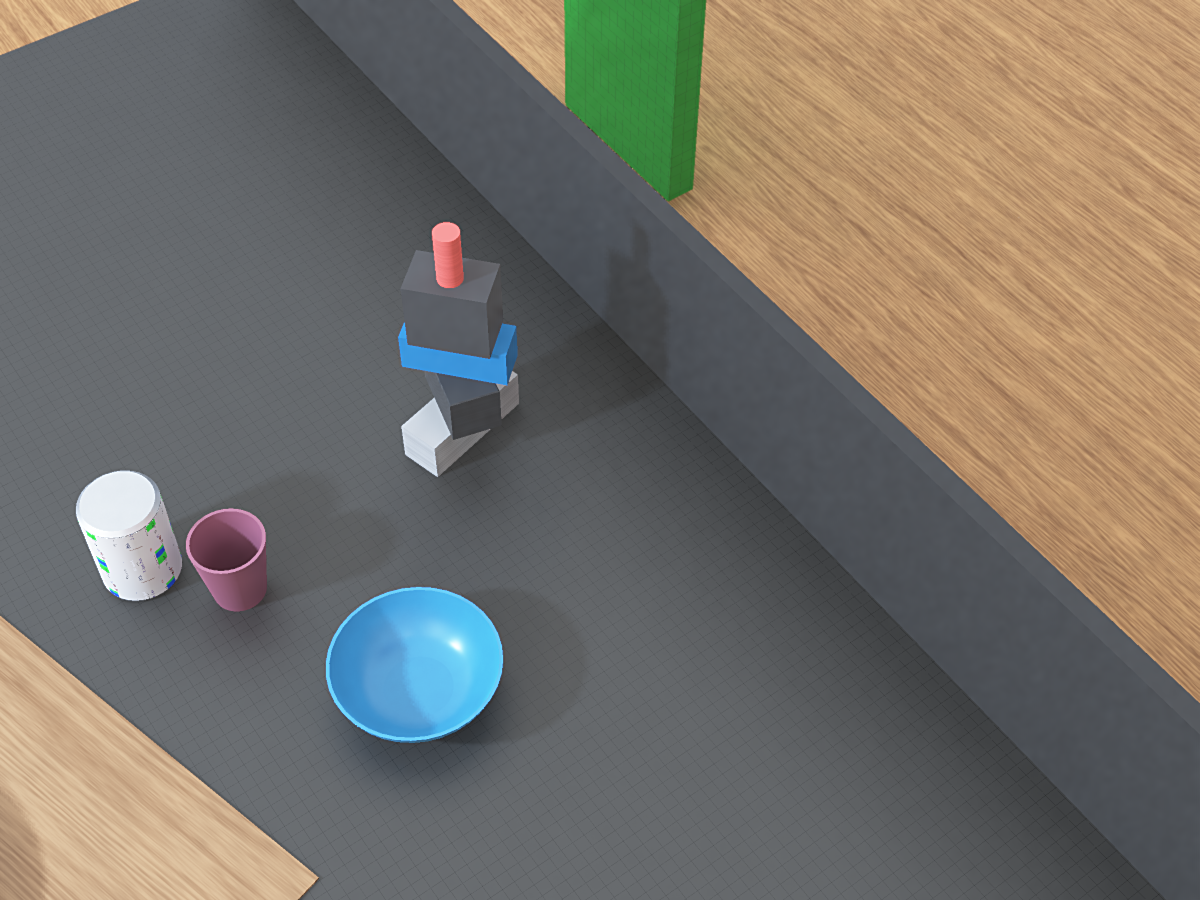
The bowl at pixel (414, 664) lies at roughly 4.9 ft from the camera.
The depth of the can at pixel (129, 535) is 4.8 ft.
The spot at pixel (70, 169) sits 6.2 ft from the camera.
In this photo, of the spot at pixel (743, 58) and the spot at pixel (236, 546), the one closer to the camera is the spot at pixel (236, 546).
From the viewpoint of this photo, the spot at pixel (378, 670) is 4.9 ft away.
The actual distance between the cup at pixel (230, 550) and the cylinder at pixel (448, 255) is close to 1.1 ft.
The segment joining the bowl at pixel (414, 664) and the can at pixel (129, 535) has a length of 0.9 ft.
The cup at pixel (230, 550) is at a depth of 5.1 ft.
